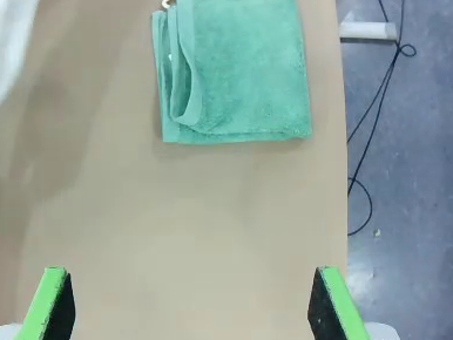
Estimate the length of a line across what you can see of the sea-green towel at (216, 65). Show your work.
True span ≈ 17.4 cm
Edges: (157, 72), (303, 57)
Span in pixels = √((303 - 157)² + (72 - 57)²) = 147 px
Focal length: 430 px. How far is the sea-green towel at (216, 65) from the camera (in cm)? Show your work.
Depth = focal length × true span / span in pixels = 430 × 17.4 / 147 = 50.9 cm
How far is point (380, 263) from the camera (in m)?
1.317
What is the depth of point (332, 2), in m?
0.496
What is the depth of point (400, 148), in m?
1.328
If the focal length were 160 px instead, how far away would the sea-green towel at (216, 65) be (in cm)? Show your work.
Depth = focal length × true span / span in pixels = 160 × 17.4 / 147 = 18.9 cm
